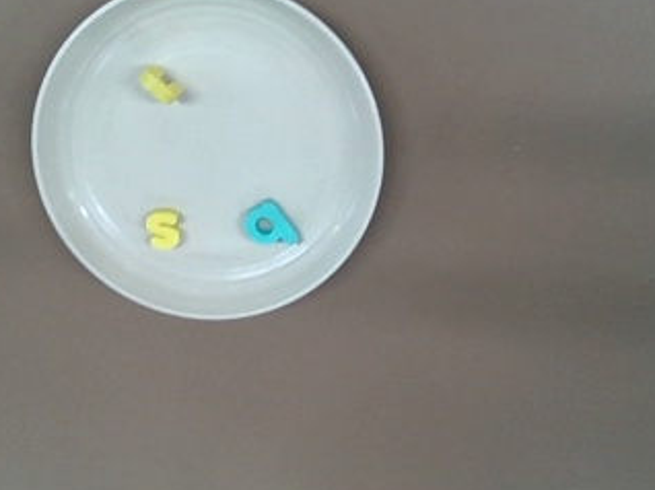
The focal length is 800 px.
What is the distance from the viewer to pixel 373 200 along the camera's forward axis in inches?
17.92

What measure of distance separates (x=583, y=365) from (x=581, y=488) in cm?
9.6

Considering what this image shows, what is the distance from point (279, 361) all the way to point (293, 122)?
0.159m

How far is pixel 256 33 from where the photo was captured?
0.438m

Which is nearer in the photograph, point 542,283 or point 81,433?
point 542,283

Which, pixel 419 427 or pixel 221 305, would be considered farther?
pixel 419 427

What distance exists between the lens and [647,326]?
0.508 metres

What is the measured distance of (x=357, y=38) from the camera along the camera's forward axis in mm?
445

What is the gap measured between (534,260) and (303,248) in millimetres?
140

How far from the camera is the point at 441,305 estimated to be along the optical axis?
50.4cm

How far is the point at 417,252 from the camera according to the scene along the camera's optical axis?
491 millimetres

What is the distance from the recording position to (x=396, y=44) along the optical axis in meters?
0.446

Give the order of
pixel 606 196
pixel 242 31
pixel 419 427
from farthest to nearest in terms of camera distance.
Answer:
pixel 419 427 > pixel 606 196 > pixel 242 31

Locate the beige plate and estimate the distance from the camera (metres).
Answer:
[231, 138], 0.462 metres

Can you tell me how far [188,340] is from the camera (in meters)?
0.515

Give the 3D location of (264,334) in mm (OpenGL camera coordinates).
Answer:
(-41, -58, -513)

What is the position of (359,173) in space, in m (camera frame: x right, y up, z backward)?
(0.018, 0.041, -0.460)

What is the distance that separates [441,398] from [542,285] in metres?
0.100
